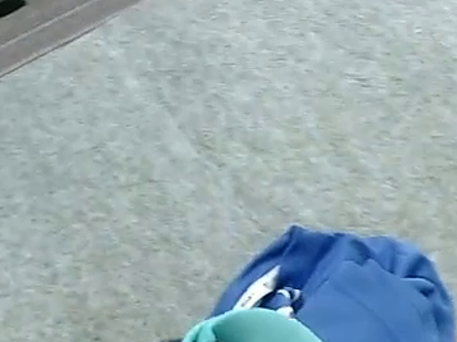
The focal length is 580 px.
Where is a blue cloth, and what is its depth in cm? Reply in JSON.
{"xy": [371, 296], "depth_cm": 33.1}
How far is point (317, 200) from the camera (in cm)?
41.5
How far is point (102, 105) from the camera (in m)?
0.443
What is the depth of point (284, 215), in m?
0.409
